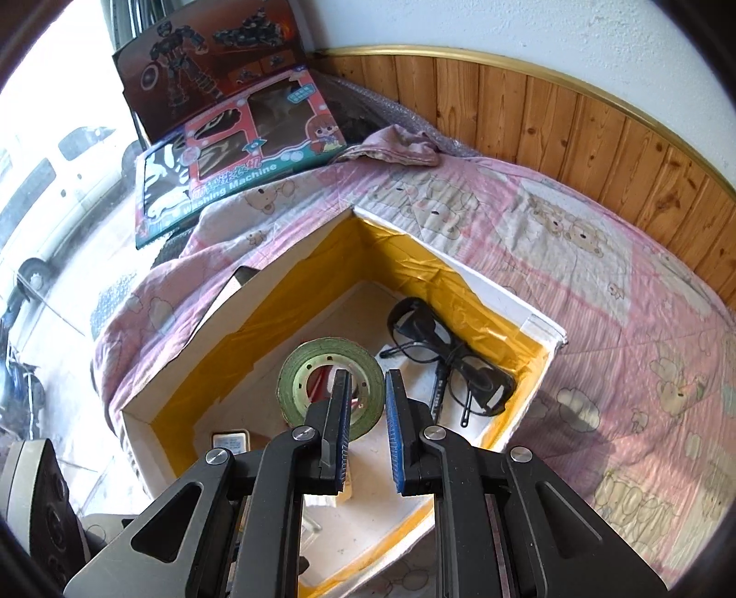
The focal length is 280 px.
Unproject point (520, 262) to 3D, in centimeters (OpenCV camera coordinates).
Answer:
(21.6, -5.8, 34.7)

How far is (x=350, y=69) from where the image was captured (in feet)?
1.63

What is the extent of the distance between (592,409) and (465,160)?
50.3 cm

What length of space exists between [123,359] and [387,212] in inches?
19.71

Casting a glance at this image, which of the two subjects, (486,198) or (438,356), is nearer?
(438,356)

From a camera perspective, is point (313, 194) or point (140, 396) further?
point (313, 194)

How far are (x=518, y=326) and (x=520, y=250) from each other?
0.21 metres

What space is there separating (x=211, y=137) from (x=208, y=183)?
13.7cm

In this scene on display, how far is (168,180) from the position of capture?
0.47 m

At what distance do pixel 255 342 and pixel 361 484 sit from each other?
17.5 centimetres

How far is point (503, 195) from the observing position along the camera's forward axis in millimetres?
426

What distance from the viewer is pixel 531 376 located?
0.660 ft

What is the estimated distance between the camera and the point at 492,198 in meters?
0.42

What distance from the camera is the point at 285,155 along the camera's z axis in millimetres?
463

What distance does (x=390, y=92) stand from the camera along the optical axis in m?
0.50

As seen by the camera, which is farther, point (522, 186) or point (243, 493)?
point (522, 186)

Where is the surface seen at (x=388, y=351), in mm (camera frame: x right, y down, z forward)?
(24, 47, 281)

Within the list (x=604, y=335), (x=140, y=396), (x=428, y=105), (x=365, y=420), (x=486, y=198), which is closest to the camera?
(x=365, y=420)

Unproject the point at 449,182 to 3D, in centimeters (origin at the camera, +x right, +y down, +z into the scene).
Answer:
(15.3, -21.9, 45.9)

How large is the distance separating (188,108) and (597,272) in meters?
0.90

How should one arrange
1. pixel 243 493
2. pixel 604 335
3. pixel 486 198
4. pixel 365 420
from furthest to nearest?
pixel 486 198
pixel 604 335
pixel 365 420
pixel 243 493

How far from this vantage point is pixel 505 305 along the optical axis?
7.69 inches

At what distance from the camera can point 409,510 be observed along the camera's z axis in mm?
211
